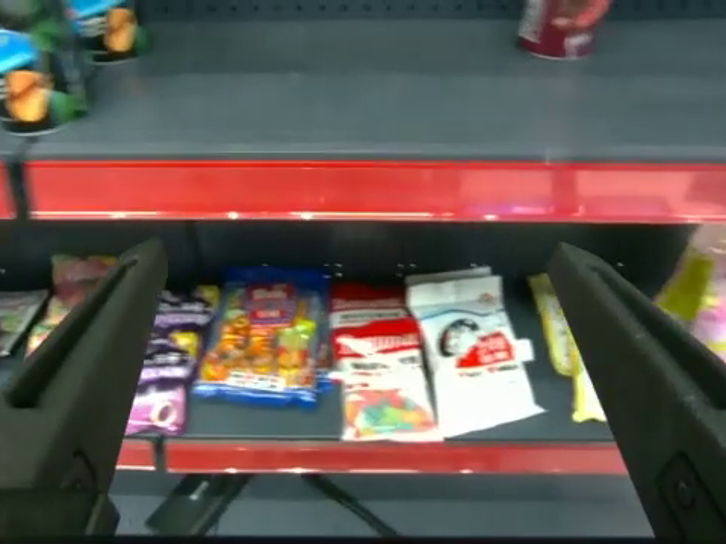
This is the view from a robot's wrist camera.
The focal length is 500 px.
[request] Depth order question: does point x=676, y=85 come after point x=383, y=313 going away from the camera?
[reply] No
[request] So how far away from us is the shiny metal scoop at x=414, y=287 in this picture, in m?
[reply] Not in this picture
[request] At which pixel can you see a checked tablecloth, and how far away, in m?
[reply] Not visible
